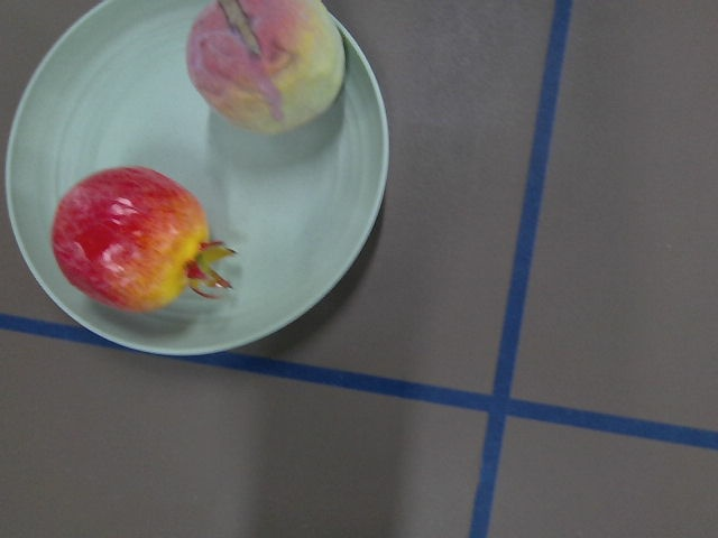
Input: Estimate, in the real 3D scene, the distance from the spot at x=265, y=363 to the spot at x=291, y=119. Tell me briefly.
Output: Roughly 5.6 inches in a straight line.
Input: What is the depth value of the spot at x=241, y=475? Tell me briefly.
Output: I'd say 12.1 inches.
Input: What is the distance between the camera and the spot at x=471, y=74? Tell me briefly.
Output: About 12.1 inches.
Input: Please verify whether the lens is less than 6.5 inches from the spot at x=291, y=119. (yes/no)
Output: No.
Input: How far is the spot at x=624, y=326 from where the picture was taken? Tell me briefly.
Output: I'd say 11.4 inches.
